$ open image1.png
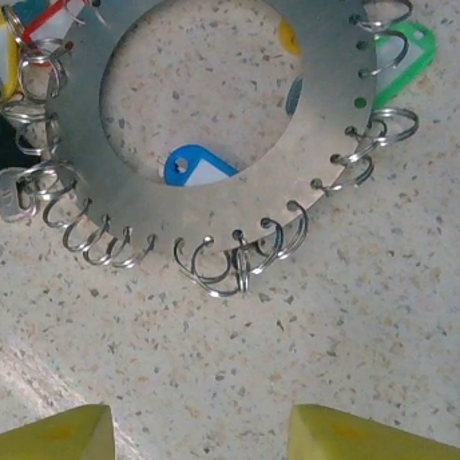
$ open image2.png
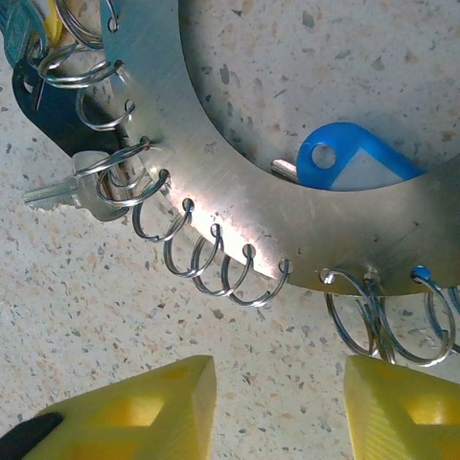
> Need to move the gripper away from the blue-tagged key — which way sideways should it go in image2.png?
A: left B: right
A
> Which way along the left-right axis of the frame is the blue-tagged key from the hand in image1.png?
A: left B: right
A
